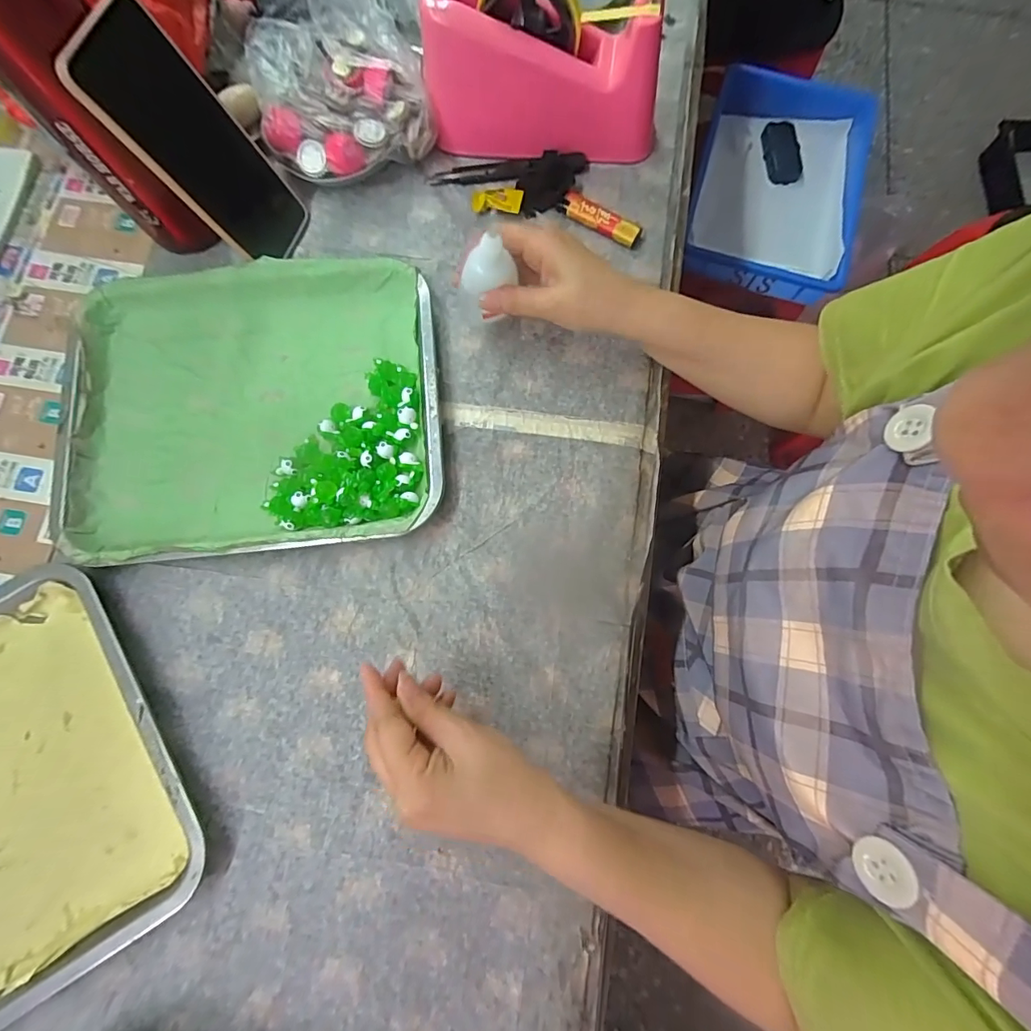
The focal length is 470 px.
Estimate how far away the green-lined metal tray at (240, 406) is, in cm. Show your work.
Opposite edges: (61, 413), (440, 413)
Actual span ≈ 31.0 cm
Span in pixels = 440 − 61 = 379 px
Distance = focal length × actual span / span in pixels = 470 × 31.0 / 379 = 38.4 cm
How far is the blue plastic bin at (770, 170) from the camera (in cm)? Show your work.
Opposite edges: (803, 78), (756, 294)
Actual span ≈ 34.8 cm
Span in pixels = √((803 − 756)² + (294 − 78)²) = 221 px
Distance = focal length × actual span / span in pixels = 470 × 34.8 / 221 = 74.0 cm
